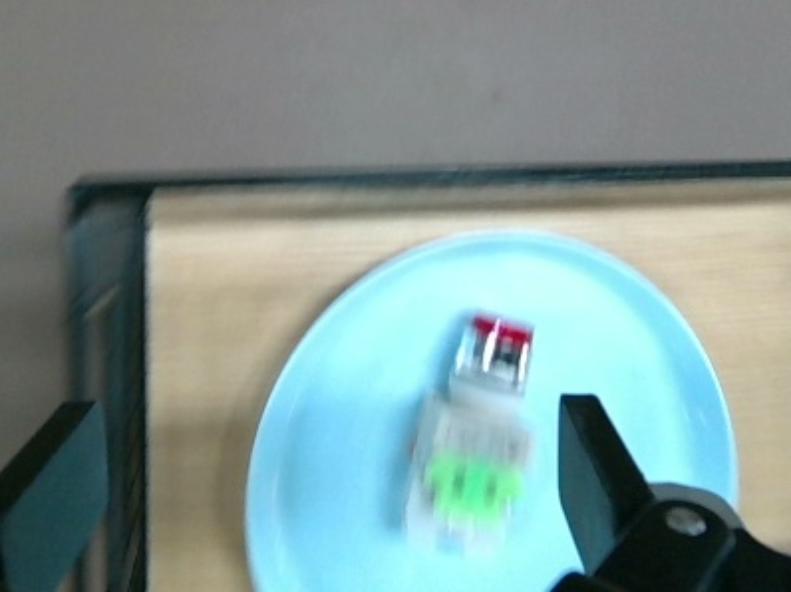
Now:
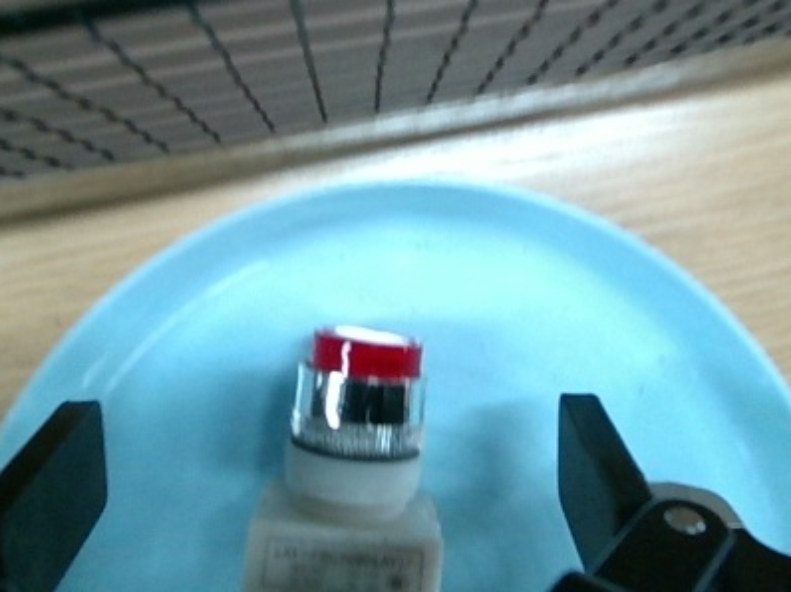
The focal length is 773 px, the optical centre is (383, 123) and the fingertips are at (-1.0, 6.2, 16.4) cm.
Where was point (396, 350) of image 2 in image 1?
[521, 335]
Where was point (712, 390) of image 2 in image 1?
[676, 378]
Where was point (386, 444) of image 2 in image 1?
[508, 384]
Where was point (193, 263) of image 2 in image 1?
[410, 265]
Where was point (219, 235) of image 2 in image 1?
[421, 257]
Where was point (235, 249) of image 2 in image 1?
[429, 263]
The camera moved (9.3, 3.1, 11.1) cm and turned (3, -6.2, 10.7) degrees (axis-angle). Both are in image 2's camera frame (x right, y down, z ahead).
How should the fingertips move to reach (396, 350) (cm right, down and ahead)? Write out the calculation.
In image 1: (521, 335)
Lens distortion: small
Without the rotation = (521, 335) rotated by (-3, 6.2, -10.7) degrees = (655, 347)
Disparity in x = 655 - 396 = 259 px
Pixels from centre = 655 - 383 = 272 px
Depth = (focal length × move right - pixels from centre × move ahead) / disparity = (773 × 9.3 - 272 × 11.1) / 259 = (7188.9 - 3019.2) / 259 = 4169.7 / 259 = 16.1 cm
Right of the camera = (x - centre x) × depth / focal length = (396 - 383) × 16.1 / 773 = 0.3 cm
Down from the camera = (y - centre y) × depth / focal length = (350 - 123) × 16.1 / 773 = 4.7 cm
From the fingertips = (right, down, depth) - fingertips = (0.3, 4.7, 16.1) - (-1.0, 6.2, 16.4) = (1.3, -1.5, -0.3) cm
Between the fingers? maybe
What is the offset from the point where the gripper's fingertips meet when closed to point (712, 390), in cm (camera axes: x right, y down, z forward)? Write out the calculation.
In image 1: (676, 378)
Lens distortion: small
Without the rotation = (676, 378) rotated by (-3, 6.2, -10.7) degrees = (832, 367)
Disparity in x = 832 - 712 = 120 px
Pixels from centre = 832 - 383 = 449 px
Depth = (focal length × move right - pixels from centre × move ahead) / disparity = (773 × 9.3 - 449 × 11.1) / 120 = (7188.9 - 4983.9) / 120 = 2205 / 120 = 18.4 cm
Right of the camera = (x - centre x) × depth / focal length = (712 - 383) × 18.4 / 773 = 7.8 cm
Down from the camera = (y - centre y) × depth / focal length = (390 - 123) × 18.4 / 773 = 6.4 cm
From the fingertips = (right, down, depth) - fingertips = (7.8, 6.4, 18.4) - (-1.0, 6.2, 16.4) = (8.8, 0.2, 2.0) cm
Between the fingers? no
